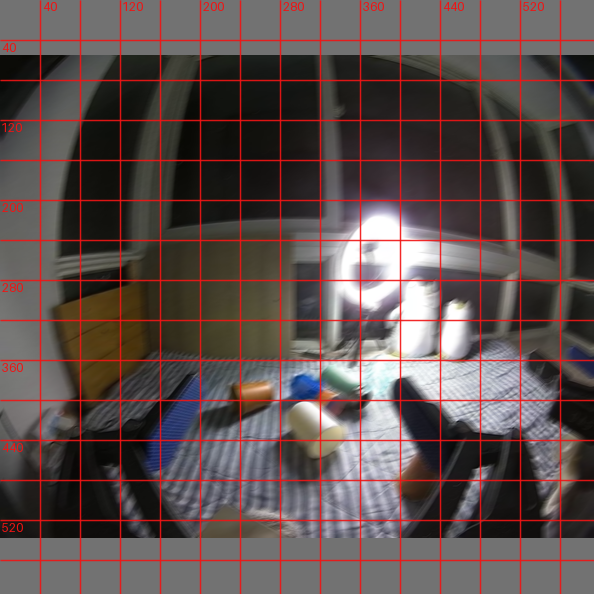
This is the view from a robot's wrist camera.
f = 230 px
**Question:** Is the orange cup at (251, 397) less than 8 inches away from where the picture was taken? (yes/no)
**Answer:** no

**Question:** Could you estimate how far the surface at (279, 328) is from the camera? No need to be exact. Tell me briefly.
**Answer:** Around 29 inches.

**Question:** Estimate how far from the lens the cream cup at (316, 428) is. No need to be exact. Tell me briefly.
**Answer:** 14 inches or so.

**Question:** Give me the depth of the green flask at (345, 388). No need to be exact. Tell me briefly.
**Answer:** Roughly 19 inches.

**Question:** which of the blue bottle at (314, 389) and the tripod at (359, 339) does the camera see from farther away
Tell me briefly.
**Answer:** The tripod, by depth.

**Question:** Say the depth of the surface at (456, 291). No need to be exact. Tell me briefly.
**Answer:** Depth: 33 inches.

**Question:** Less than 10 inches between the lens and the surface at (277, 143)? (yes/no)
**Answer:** no

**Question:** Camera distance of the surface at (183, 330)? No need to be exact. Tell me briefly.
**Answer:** 29 inches, roughly.

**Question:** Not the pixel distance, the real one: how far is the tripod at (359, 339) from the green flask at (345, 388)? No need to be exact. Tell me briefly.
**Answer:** The distance is about 11 inches.

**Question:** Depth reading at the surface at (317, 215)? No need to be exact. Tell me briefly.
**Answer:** Depth: 30 inches.

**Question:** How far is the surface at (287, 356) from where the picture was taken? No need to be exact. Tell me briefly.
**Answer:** Approximately 29 inches.

